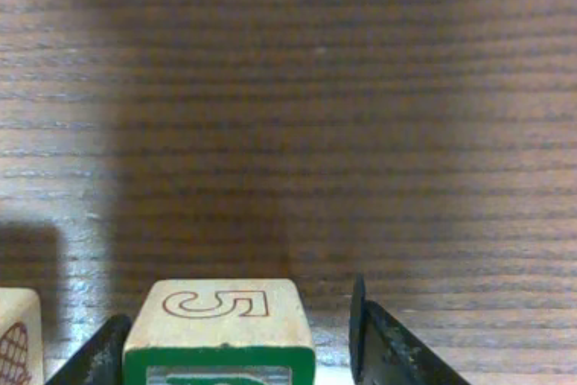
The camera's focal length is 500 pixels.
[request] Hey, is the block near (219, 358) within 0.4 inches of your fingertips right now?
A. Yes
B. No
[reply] B
